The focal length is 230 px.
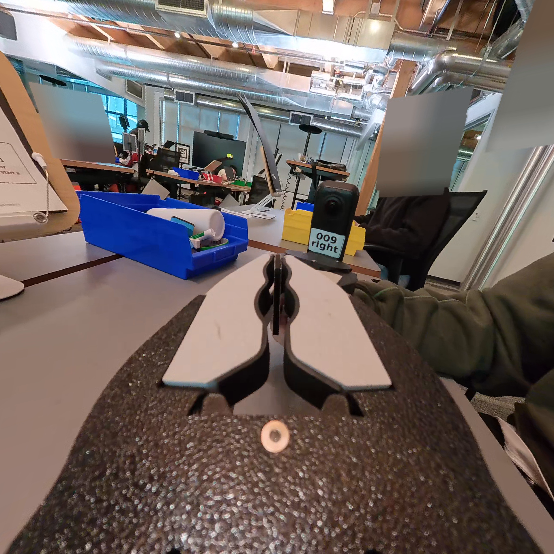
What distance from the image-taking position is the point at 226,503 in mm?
41

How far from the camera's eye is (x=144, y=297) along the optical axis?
345 millimetres

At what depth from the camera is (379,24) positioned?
2675 millimetres

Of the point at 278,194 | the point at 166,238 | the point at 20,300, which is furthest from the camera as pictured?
the point at 278,194

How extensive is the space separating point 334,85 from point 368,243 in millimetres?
5283

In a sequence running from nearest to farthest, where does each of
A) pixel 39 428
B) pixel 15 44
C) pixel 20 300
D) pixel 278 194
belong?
pixel 39 428 → pixel 20 300 → pixel 278 194 → pixel 15 44

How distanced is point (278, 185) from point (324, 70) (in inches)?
197.10

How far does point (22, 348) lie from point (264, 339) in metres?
0.29

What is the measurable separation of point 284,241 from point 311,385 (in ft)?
2.50

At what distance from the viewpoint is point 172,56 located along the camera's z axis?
4921 millimetres

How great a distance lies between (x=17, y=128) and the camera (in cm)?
27.5

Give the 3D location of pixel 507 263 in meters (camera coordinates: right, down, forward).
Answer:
(3.026, -0.184, 3.053)

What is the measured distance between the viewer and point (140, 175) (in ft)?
11.21

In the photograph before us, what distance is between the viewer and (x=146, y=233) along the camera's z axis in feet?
1.35

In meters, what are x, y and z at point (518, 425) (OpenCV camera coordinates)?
(0.285, 0.175, 0.274)

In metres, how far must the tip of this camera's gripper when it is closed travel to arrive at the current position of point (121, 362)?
0.20

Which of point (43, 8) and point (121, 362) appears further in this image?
point (43, 8)

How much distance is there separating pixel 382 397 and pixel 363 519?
0.088 feet

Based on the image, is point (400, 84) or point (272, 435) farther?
point (400, 84)

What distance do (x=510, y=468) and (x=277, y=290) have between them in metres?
0.28

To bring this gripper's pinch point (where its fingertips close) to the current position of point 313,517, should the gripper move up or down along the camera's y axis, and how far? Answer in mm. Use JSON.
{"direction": "down", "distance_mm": 51}

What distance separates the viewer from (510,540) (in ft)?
0.13

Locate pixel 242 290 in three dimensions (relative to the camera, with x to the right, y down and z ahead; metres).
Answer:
(-0.014, 0.006, 0.097)

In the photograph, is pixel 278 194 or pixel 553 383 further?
pixel 278 194

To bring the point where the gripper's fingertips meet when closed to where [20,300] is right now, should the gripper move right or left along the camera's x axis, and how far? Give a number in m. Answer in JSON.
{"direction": "left", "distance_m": 0.312}

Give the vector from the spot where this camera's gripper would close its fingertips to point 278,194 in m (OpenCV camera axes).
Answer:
(0.006, -0.429, 1.093)

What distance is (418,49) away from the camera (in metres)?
2.73
